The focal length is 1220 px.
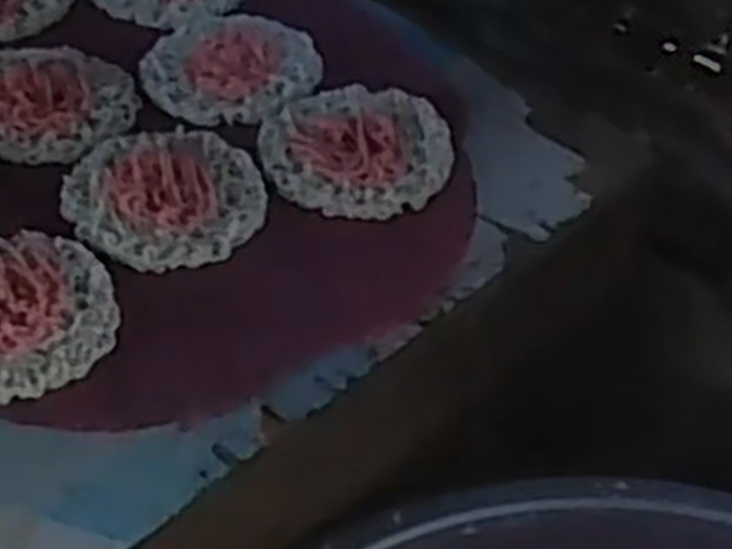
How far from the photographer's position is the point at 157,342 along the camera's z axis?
0.44 metres

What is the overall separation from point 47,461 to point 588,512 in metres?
0.22

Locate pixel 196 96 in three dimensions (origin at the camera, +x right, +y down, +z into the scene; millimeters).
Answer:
(-75, -78, 539)

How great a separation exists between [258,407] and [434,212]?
4.94 inches

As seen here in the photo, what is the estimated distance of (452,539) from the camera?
1.612 feet

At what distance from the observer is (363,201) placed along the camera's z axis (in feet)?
1.63

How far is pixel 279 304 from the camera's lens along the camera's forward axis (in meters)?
0.46

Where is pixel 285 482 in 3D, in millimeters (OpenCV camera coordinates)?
(-28, 72, 419)

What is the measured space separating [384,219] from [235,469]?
0.450 ft

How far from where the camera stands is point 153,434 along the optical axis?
1.341ft

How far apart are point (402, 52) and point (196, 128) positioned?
0.11 meters

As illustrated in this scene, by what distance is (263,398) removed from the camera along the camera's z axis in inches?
16.64

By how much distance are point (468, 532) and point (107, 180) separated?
0.658ft

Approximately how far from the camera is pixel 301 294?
0.46 metres

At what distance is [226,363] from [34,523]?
0.09 metres

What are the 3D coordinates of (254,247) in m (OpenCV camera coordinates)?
(-0.044, -0.010, 0.483)

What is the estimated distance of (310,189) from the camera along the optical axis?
49.9 cm

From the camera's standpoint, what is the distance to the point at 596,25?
0.77 m
